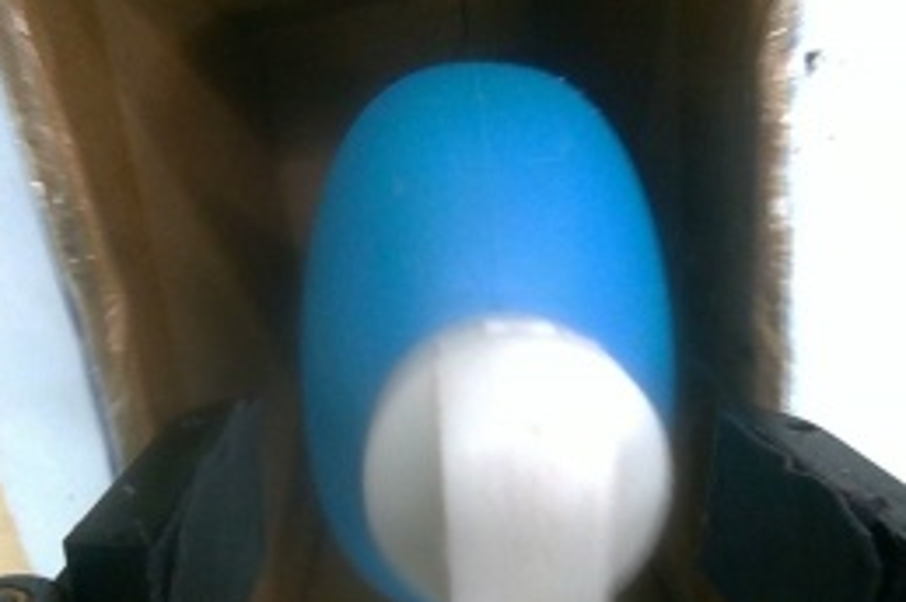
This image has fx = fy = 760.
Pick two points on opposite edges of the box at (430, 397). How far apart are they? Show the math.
Physical size ≈ 9.1 cm
Endpoints: (110, 397), (778, 397)
Size in the image = 778 − 110 = 668 px
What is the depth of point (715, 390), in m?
0.098
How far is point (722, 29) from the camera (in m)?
0.105
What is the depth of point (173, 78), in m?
0.152
